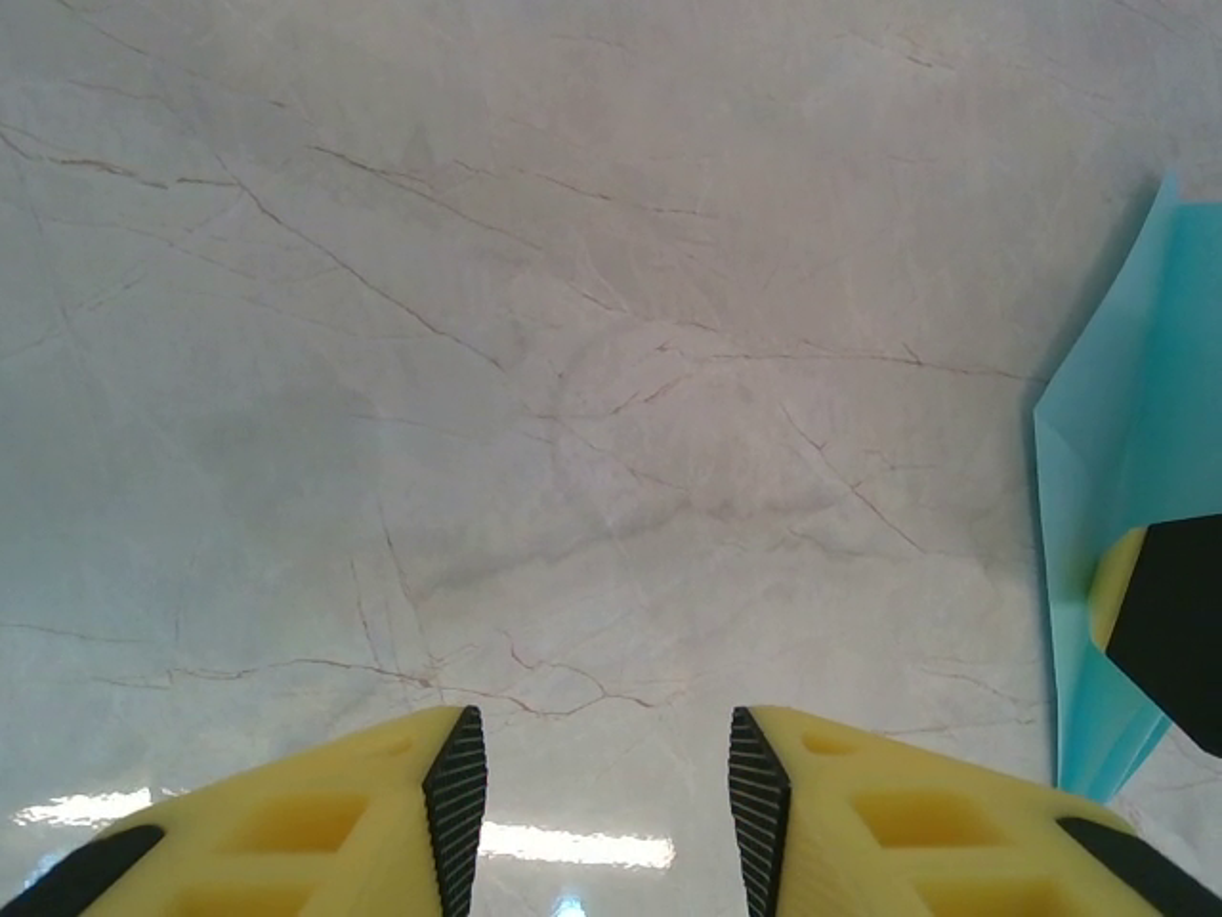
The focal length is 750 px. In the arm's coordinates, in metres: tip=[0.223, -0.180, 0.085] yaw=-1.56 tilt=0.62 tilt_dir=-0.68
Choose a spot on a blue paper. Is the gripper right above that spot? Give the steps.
Blue paper: at (1131, 405)
Where the gripper would land: (466, 632)
Offset right in the picture ~ 0.209 m
Offset up in the picture ~ 0.053 m
Picture right, in the arm's axes = (cos(yaw), sin(yaw)) = (cos(-1.56), sin(-1.56)) = (0.011, -1.000)
Picture up, in the arm's axes = (-sin(yaw), cos(yaw)) = (1.000, 0.011)
Move = offset right * picture right + offset up * picture up = 0.209 * (0.011, -1.000) + 0.053 * (1.000, 0.011) = (0.055, -0.208) m
Target = tip + move = (0.223, -0.180) + (0.055, -0.208) = (0.278, -0.388) m
Length of the move = sqrt(0.055**2 + (-0.208)**2) = 0.215 m
Lined up (within 0.02 m)? 0.215 >= 0.02, so no
